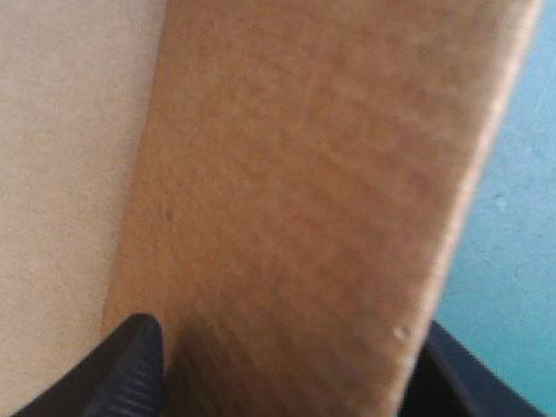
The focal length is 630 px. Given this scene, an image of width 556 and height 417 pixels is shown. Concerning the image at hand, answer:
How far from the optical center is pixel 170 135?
0.499ft

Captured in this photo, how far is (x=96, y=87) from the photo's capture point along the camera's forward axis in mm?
171

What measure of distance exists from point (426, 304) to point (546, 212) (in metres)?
0.118

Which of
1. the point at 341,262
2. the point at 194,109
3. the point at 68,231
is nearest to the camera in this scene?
the point at 341,262

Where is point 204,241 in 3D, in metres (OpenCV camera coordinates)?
(-0.015, 0.007, 0.127)

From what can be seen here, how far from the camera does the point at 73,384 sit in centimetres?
9.1

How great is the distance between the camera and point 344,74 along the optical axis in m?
0.092

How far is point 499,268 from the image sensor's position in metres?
0.184

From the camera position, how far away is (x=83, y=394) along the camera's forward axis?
0.289 feet

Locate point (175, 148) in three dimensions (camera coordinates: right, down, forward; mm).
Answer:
(-24, -14, 148)

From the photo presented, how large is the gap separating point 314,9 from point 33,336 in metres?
0.138

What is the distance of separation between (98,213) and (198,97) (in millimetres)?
59

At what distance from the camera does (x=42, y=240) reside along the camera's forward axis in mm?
182

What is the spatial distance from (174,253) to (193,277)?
0.013m

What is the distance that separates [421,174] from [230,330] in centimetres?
5.1

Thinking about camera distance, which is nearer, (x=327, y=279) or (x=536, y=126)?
(x=327, y=279)

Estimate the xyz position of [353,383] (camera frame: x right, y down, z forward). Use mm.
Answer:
(10, 23, 85)

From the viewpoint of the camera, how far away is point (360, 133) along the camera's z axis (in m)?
0.088

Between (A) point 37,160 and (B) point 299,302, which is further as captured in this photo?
(A) point 37,160

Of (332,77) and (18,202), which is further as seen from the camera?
(18,202)

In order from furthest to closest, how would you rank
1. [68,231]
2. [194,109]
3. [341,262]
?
[68,231] → [194,109] → [341,262]

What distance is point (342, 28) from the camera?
94mm
